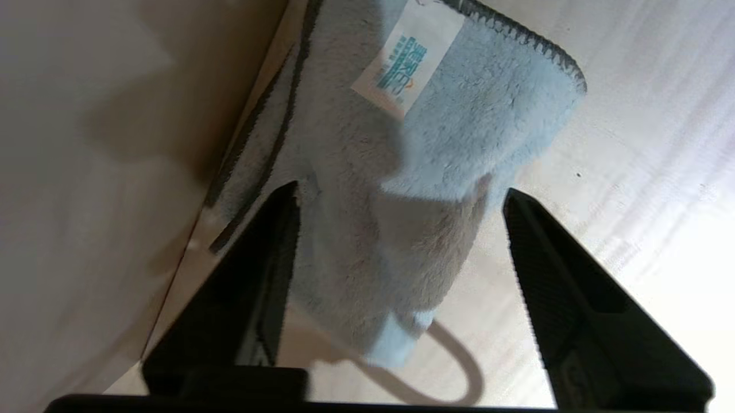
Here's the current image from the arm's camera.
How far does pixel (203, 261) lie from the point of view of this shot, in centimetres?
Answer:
19.8 cm or so.
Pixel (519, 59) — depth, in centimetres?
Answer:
Its depth is about 12.0 cm.
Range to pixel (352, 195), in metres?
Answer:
I'd say 0.148 m.
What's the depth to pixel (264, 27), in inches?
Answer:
6.4 in, roughly.
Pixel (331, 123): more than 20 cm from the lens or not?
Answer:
Nope.
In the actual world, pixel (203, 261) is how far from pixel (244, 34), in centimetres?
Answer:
My estimate is 11.5 cm.
